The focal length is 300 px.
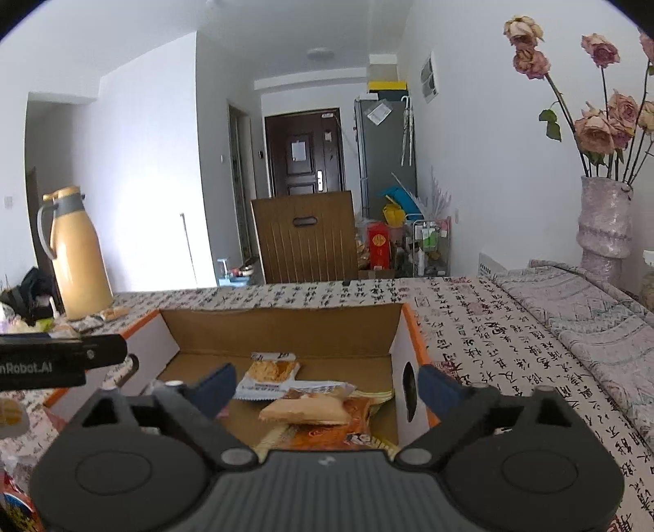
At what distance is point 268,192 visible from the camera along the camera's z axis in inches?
174.67

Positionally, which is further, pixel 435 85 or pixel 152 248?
pixel 152 248

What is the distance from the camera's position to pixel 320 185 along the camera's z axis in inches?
176.29

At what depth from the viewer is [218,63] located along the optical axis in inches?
96.78

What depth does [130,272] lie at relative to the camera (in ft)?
9.112

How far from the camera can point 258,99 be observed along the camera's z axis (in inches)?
154.06

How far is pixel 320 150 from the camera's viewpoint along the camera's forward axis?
168.74 inches

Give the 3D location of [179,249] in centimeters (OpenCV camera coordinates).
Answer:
(-143.9, -45.1, 266.8)

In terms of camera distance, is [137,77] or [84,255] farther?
[137,77]

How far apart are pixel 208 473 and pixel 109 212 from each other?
351.4 cm

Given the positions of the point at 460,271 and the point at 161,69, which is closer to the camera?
the point at 460,271

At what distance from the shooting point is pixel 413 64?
2.062 meters

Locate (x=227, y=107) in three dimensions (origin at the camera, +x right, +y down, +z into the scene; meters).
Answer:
(-1.162, -2.167, 2.882)

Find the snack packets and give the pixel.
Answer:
[305, 407]

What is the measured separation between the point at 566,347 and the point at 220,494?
434 mm

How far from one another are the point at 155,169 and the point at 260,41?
182.8 cm

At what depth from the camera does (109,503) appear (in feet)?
0.110

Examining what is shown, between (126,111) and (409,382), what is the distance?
3.440m
